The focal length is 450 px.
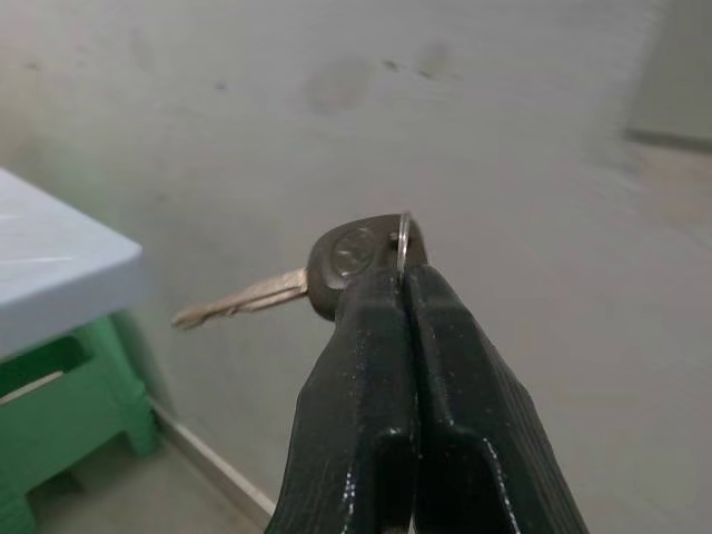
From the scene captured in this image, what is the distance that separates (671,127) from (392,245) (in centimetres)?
23.2

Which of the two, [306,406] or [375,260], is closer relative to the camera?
[306,406]

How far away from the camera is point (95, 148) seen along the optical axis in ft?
2.81

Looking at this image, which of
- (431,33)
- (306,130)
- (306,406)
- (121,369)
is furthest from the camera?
(121,369)

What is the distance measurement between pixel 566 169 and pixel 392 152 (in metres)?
0.15

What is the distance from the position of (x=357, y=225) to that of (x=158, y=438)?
108.1 centimetres

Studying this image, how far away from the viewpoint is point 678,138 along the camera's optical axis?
252 millimetres

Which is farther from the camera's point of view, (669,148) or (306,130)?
(306,130)

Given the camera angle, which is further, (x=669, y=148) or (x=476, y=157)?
(x=476, y=157)

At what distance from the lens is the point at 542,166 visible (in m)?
0.31

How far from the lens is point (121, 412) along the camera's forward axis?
89.5cm

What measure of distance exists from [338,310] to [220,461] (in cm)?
96.9

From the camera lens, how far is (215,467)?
0.92 metres

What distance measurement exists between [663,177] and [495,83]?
12.5 centimetres

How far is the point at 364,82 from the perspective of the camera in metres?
0.40

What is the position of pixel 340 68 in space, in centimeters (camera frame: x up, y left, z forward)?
(17.8, 1.3, 40.8)

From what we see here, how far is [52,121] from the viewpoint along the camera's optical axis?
90.9cm

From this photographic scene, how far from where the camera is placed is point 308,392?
0.07 meters

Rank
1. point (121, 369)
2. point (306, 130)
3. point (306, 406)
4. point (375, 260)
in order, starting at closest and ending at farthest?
point (306, 406) < point (375, 260) < point (306, 130) < point (121, 369)

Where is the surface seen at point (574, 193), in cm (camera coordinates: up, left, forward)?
(4.7, -15.0, 30.0)

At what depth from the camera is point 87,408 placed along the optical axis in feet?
2.77

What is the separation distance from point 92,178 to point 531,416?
1013mm

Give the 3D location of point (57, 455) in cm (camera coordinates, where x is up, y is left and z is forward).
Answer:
(-36.3, 55.7, 82.6)
